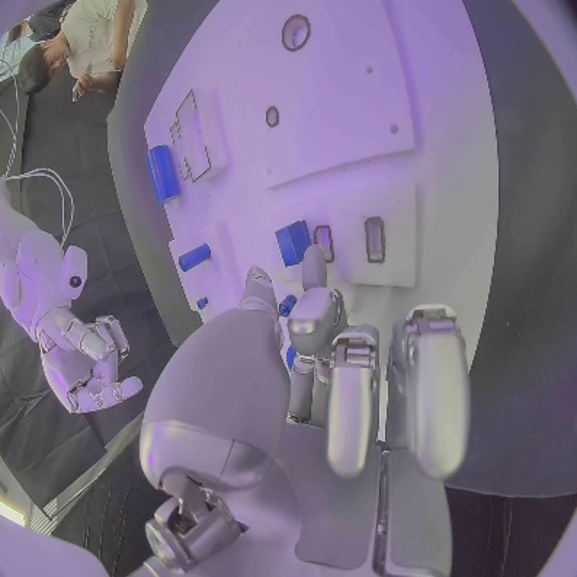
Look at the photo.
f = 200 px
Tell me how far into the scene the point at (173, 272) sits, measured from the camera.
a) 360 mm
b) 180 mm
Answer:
a
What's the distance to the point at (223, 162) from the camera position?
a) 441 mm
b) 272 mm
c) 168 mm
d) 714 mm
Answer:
c
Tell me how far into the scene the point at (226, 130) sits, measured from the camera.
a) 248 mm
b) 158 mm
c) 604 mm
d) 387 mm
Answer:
b
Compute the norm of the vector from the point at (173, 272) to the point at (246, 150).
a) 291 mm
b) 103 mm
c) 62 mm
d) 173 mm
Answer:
a
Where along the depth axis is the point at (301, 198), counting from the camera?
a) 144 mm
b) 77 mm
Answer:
a
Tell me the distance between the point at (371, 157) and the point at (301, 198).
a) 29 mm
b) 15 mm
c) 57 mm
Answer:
c
